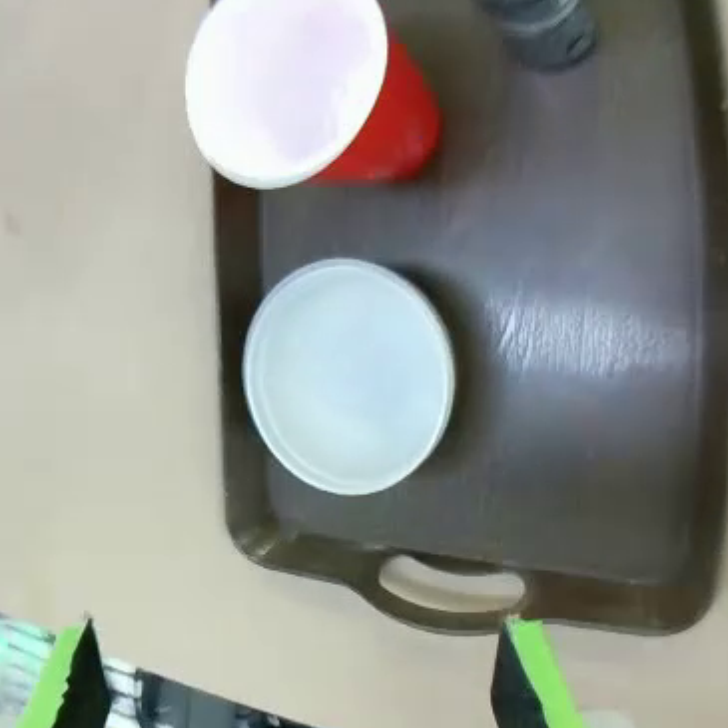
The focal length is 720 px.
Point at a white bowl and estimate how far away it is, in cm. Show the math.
Pixel: (348, 352)
Edges: (349, 260), (349, 493)
Span in the image = 493 - 260 = 233 px
Real span: about 12.7 cm
Distance = focal length * real span / span in the image = 720 * 12.7 / 233 = 39.2 cm
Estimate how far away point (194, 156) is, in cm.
44.0
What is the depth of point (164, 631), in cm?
53.4
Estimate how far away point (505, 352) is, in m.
0.357
